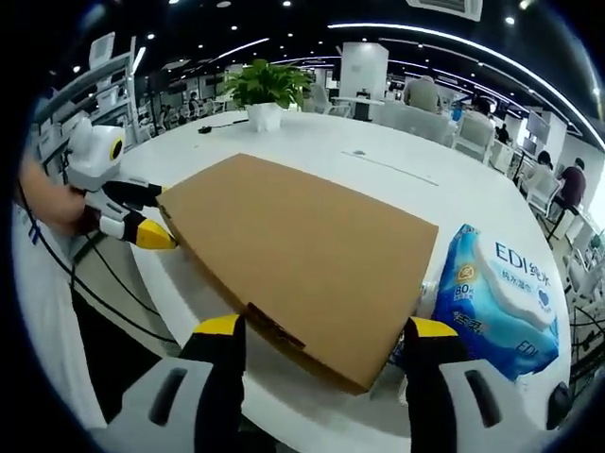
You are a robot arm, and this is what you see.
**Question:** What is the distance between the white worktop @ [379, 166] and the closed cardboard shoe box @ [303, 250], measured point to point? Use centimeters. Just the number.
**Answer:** 44.2

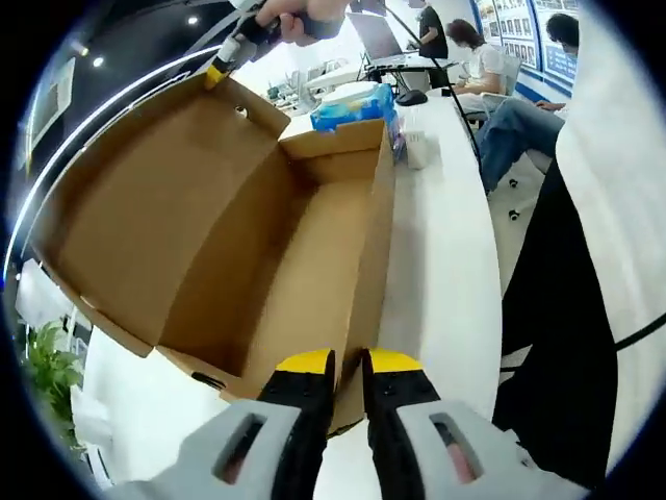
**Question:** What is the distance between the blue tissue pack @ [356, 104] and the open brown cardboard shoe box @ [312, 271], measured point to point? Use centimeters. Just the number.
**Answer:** 21.5

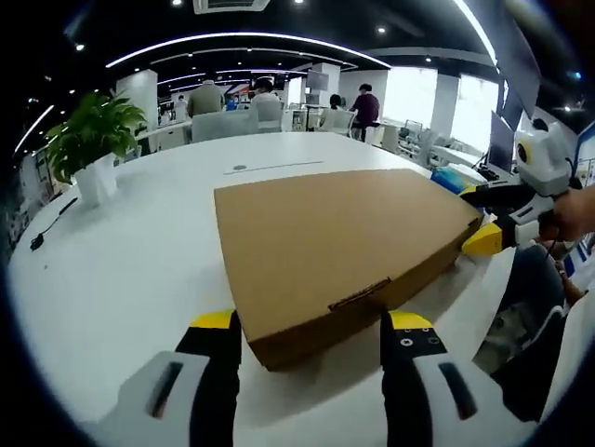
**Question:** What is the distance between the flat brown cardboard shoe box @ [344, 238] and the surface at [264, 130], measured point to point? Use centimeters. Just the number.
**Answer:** 253.9

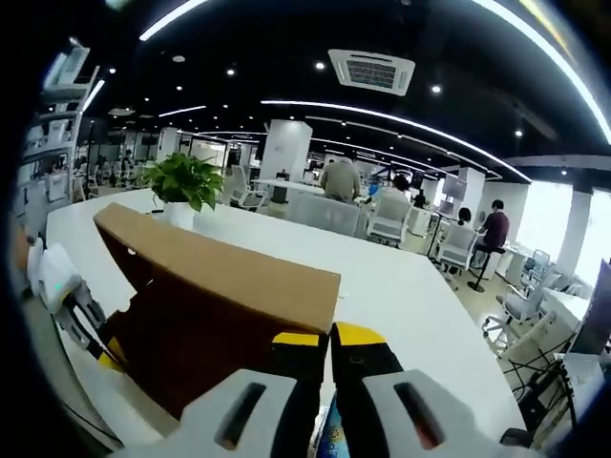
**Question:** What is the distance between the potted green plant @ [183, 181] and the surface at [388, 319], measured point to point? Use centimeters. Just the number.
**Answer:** 81.9

